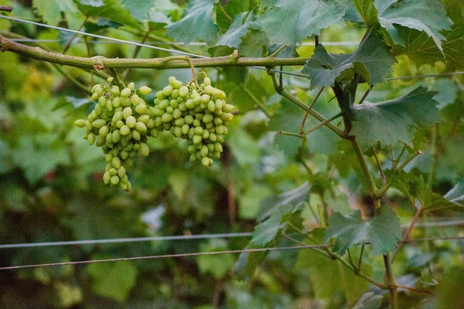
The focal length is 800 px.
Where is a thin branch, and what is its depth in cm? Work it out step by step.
Position in the image: (305, 107)
Edge pixels: (242, 58), (346, 138)
Apparent size = sqrt((346 - 242)**2 + (138 - 58)**2) = 131 px
Physical size ~ 23.5 cm
Distance = focal length * physical size / apparent size = 800 * 23.5 / 131 = 143.5 cm
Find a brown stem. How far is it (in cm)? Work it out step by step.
Position in the image: (407, 234)
Edge pixels: (391, 262), (421, 208)
Apparent size = sqrt((421 - 391)**2 + (262 - 208)**2) = 62 px
Physical size ~ 11.7 cm
Distance = focal length * physical size / apparent size = 800 * 11.7 / 62 = 151.0 cm
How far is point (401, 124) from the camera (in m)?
1.302
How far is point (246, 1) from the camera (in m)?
1.514
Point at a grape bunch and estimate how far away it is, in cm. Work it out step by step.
Position in the image: (118, 128)
Edge pixels: (111, 77), (122, 189)
Apparent size = sqrt((122 - 111)**2 + (189 - 77)**2) = 113 px
Physical size ~ 17.1 cm
Distance = focal length * physical size / apparent size = 800 * 17.1 / 113 = 121.1 cm
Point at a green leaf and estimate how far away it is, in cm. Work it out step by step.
Position in the image: (350, 63)
Edge pixels: (301, 71), (393, 56)
Apparent size = sqrt((393 - 301)**2 + (71 - 56)**2) = 93 px
Physical size ~ 14.5 cm
Distance = focal length * physical size / apparent size = 800 * 14.5 / 93 = 124.7 cm
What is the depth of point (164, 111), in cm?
121.0
